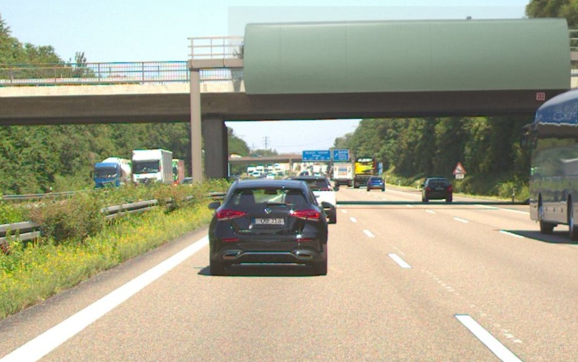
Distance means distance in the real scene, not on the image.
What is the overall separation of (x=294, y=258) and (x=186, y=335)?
9.44 meters

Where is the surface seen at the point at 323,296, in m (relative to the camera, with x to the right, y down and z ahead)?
(0.43, 1.43, 25.87)

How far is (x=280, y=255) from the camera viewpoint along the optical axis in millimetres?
29073

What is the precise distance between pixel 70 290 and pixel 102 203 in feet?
54.0

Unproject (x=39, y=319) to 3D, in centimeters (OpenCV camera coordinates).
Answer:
(-256, 142, 2141)

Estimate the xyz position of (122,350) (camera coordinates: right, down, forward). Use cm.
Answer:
(-144, 145, 1794)

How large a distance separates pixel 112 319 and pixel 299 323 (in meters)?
2.03

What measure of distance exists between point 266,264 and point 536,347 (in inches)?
445

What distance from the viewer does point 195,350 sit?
59.0ft

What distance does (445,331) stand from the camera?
2009 centimetres

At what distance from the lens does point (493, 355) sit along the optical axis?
1759 centimetres

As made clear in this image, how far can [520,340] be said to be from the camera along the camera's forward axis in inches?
757

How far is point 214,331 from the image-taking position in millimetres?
19846

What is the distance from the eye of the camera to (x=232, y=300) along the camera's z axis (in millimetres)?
25356

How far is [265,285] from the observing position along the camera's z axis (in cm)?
2839

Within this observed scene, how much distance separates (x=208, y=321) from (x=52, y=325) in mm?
1850

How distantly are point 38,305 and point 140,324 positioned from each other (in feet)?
7.94

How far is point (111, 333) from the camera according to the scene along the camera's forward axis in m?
19.6
